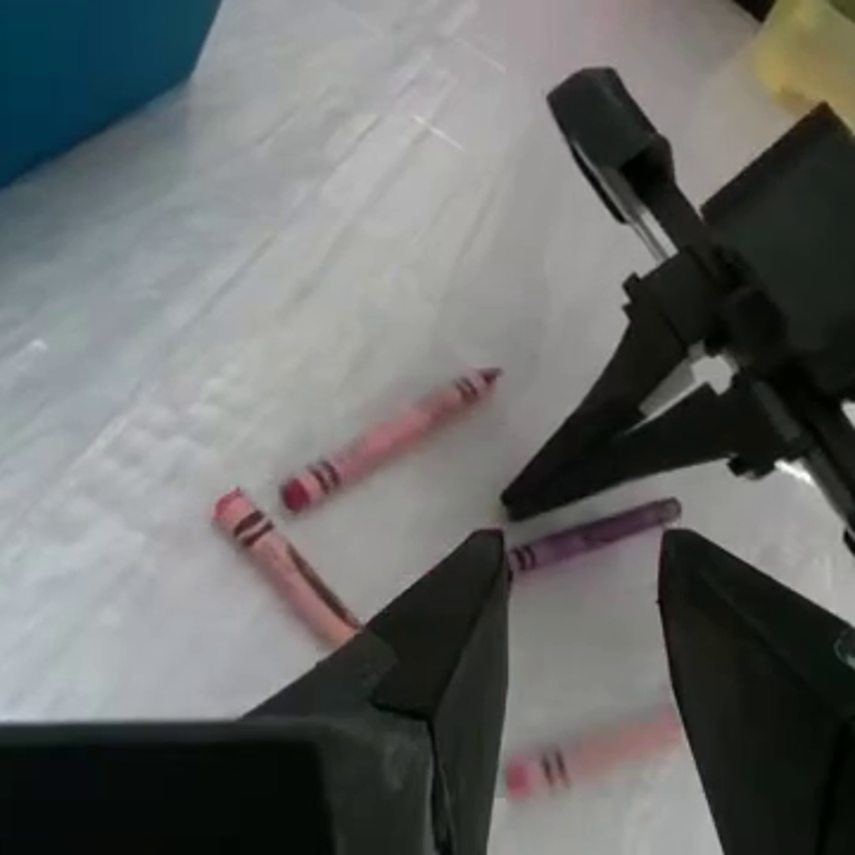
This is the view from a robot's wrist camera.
In the gripper's own coordinates, how far up or down is the red crayon located at (x=545, y=770) from its approach axis? (in mm) Number only. Use signs: + is down.
=> +97
Approach-axis distance from fingertips to the purple crayon located at (x=566, y=545), please. (in mm) Number only.
=> 121
Given the gripper's current pointing direction, how far ahead of the fingertips is the red crayon located at (x=545, y=770)? (in mm) Number only.
=> 65
